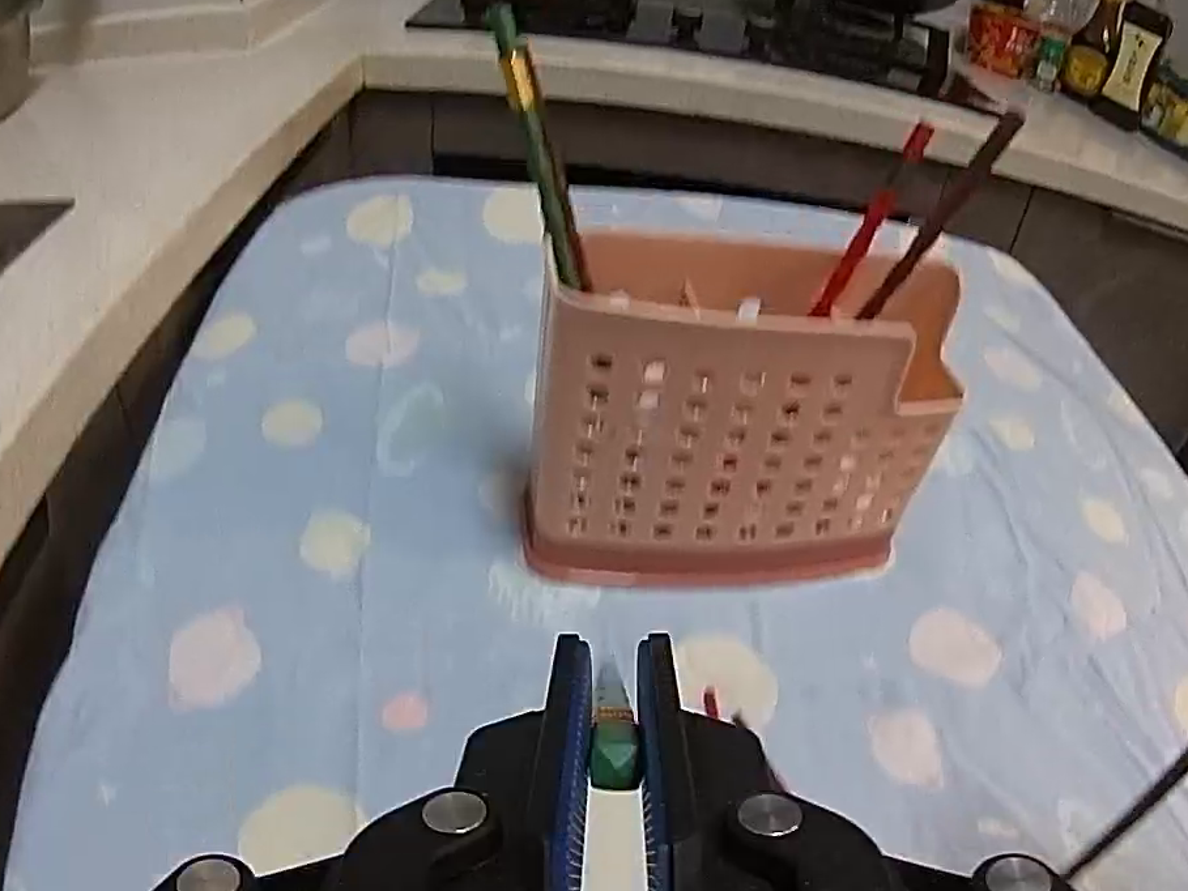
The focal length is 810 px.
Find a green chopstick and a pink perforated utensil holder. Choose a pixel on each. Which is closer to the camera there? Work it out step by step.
Green chopstick: pixel (519, 73), depth ≈ 27.1 cm
Pink perforated utensil holder: pixel (701, 444), depth ≈ 31.3 cm
Compare the depths: 27.1 < 31.3
Closer to the camera: green chopstick
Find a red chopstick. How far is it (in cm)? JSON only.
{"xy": [919, 139], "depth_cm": 31.3}
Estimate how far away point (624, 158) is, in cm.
84.4
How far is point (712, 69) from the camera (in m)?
0.807
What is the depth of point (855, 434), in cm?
32.8
